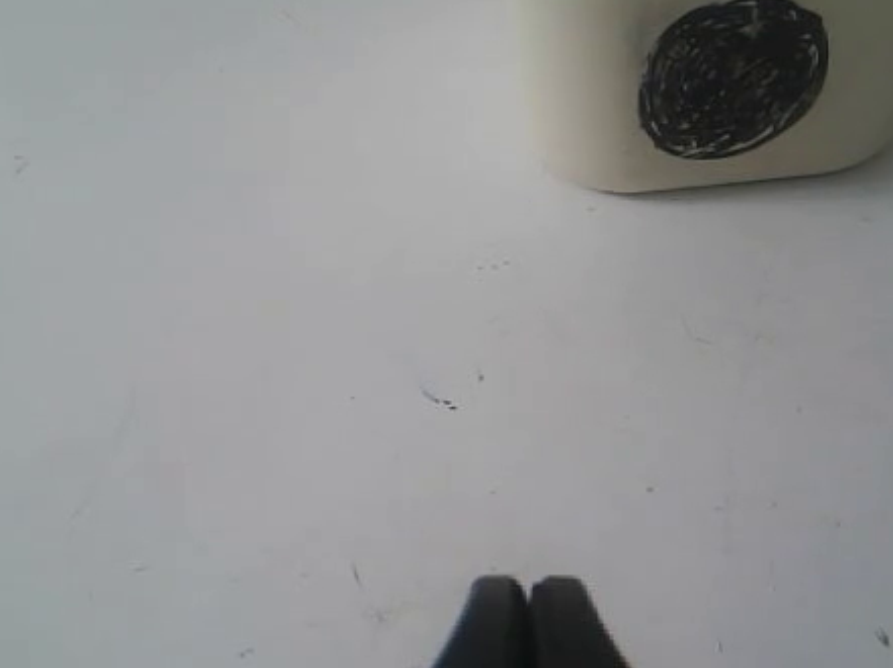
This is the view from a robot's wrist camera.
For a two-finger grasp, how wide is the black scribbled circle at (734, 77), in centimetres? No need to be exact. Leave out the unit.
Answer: 6
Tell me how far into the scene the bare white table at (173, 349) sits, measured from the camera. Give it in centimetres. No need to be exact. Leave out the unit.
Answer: 35
